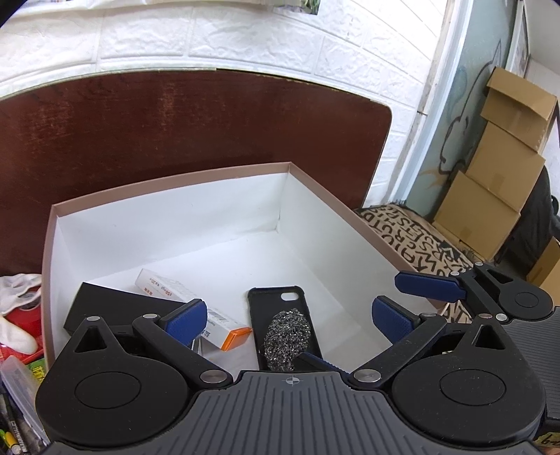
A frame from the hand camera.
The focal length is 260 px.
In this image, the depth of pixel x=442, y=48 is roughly 45.9cm.
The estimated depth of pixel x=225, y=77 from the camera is 24.0cm.
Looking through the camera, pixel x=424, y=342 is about 7.3cm away.
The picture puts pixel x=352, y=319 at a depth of 32.1cm.
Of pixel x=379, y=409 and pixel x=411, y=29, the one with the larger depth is pixel x=411, y=29.
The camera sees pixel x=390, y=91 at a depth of 47.7cm.
